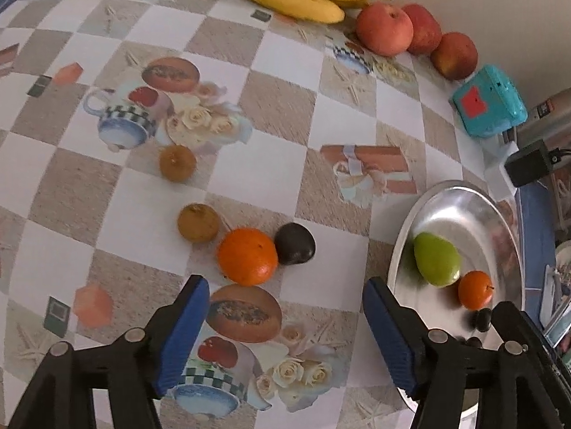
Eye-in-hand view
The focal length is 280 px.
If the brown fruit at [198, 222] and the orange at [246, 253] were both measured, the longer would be the orange.
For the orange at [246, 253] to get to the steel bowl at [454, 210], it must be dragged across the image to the right.
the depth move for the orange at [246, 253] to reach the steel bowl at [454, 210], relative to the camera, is farther
